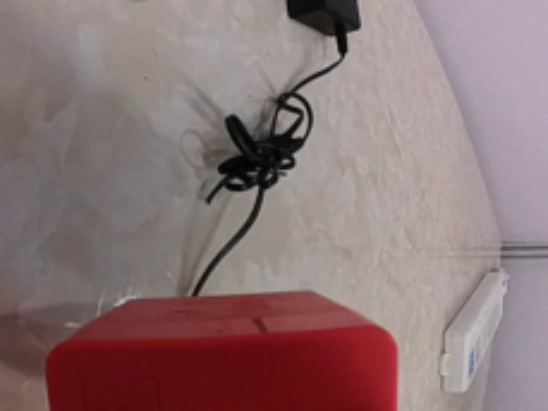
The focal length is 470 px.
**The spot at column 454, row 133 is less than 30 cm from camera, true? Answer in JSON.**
{"answer": false}

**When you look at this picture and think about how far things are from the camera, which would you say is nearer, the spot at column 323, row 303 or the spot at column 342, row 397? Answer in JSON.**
{"answer": "spot at column 342, row 397"}

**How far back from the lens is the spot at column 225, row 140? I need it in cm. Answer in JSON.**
{"answer_cm": 21.1}

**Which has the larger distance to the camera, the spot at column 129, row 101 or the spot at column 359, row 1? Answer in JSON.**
{"answer": "spot at column 359, row 1"}

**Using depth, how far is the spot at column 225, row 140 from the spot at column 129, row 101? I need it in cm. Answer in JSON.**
{"answer_cm": 5.5}

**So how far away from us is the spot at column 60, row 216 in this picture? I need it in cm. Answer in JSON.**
{"answer_cm": 14.1}

